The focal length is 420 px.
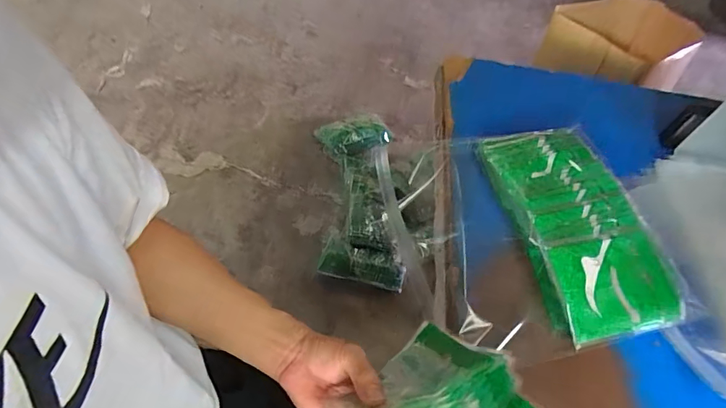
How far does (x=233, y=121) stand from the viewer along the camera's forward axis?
1.69 m

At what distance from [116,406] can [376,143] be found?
129.9cm

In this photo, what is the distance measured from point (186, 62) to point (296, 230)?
1.05 meters

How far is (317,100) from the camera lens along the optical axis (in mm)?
1730

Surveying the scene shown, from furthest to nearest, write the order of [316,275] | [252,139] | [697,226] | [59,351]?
[252,139], [316,275], [697,226], [59,351]

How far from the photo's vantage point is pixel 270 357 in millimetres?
429

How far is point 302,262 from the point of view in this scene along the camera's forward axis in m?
1.28

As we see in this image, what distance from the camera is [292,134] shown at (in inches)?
62.92

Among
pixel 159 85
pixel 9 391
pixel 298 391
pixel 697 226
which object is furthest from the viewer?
pixel 159 85

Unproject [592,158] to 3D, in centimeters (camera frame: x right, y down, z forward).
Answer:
(29.3, -5.8, 54.1)

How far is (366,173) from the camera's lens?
1.47 meters

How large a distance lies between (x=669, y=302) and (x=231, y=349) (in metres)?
0.47

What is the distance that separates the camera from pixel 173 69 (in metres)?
1.86

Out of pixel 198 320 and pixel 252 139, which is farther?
pixel 252 139

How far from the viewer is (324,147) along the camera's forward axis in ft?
5.08

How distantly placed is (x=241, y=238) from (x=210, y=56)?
1019mm

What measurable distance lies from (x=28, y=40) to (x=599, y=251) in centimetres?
53.8

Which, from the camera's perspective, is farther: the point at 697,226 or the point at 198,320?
the point at 697,226

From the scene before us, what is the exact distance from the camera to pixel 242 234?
1.36 metres

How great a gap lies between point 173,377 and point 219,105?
1.54 metres

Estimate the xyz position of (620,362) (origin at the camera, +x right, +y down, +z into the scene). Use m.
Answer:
(0.260, 0.160, 0.429)

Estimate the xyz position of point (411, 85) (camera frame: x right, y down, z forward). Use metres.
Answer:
(0.210, -0.510, 1.827)
